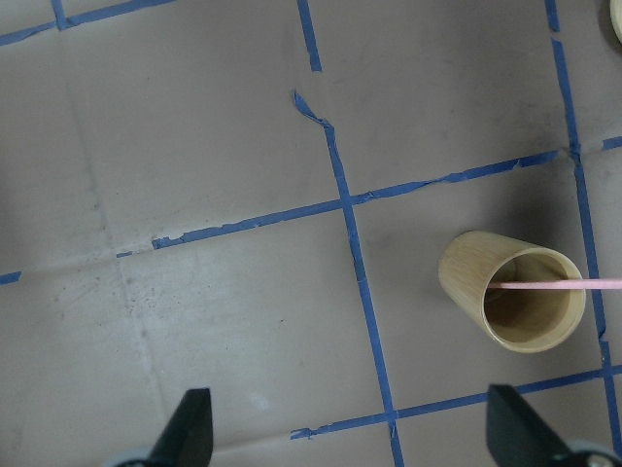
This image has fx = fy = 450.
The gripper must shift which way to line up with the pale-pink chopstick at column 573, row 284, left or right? right
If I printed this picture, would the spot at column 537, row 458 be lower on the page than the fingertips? yes
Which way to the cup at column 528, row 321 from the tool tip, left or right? right
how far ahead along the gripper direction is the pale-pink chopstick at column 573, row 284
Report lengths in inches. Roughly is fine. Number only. 7
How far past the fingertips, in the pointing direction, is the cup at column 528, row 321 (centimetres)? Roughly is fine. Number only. 23
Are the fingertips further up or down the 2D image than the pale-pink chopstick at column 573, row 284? down
